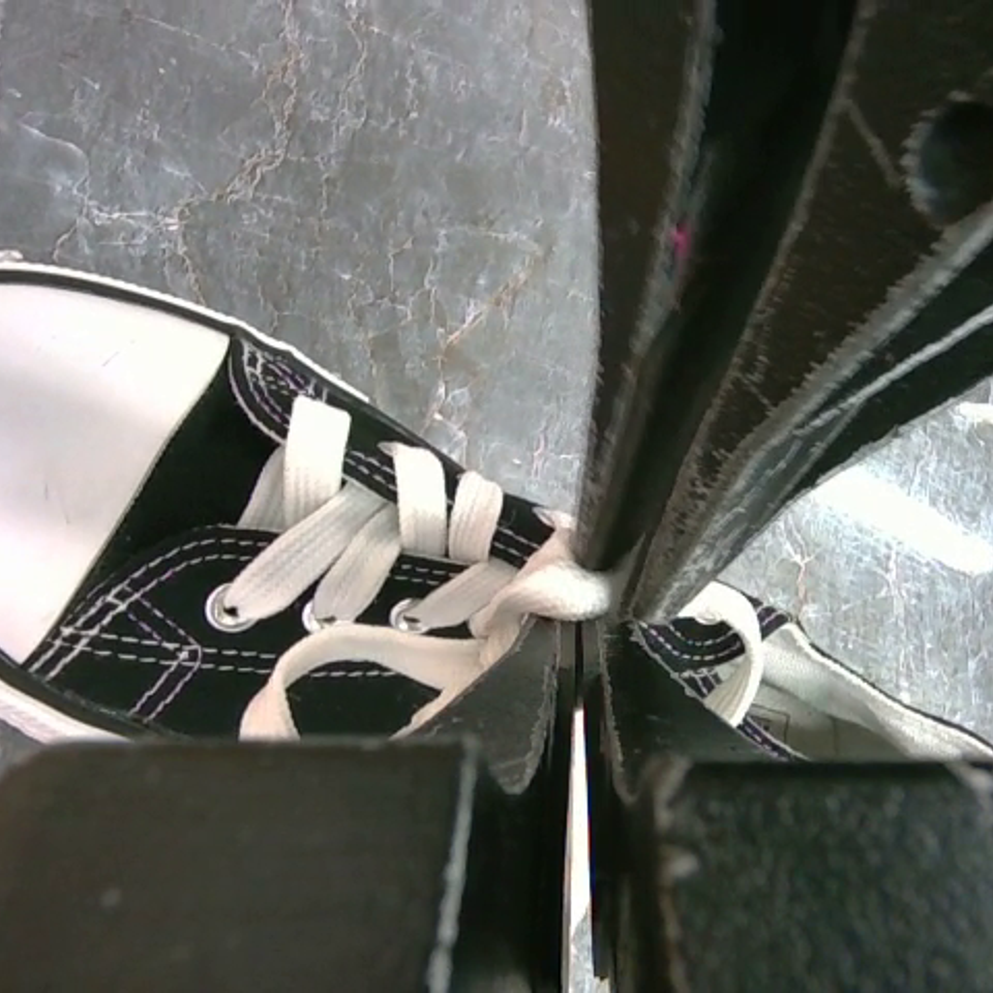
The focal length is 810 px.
Are my fingertips within 5 cm of the shoe near (176, 528)?
A) No
B) Yes
A) No
